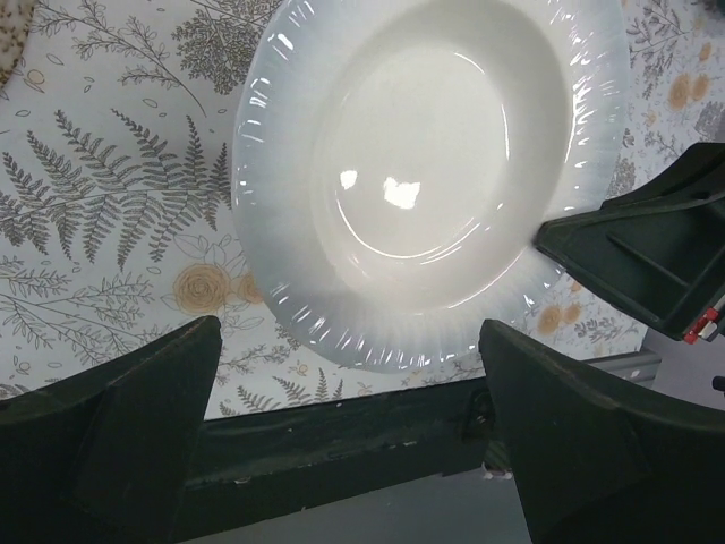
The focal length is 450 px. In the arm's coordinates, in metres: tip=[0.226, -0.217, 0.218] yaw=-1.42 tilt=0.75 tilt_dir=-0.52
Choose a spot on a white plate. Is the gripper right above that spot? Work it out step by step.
White plate: pixel (414, 133)
Going straight down, the gripper lands at: (316, 304)
Gap right in the image ≈ 0.053 m
Gap up in the image ≈ 0.063 m
Image right, in the arm's axes = (cos(yaw), sin(yaw)) = (cos(-1.42), sin(-1.42)) = (0.150, -0.989)
Image up, in the arm's axes = (-sin(yaw), cos(yaw)) = (0.989, 0.150)
Move = gap right · image right + gap up · image up = 0.053 · (0.150, -0.989) + 0.063 · (0.989, 0.150) = (0.070, -0.043) m
Target = tip + move = (0.226, -0.217) + (0.070, -0.043) = (0.296, -0.260) m
Length of the move = √(0.070² + (-0.043)²) = 0.082 m
Lined up (within 0.02 m)? 0.082 ≥ 0.02, so no
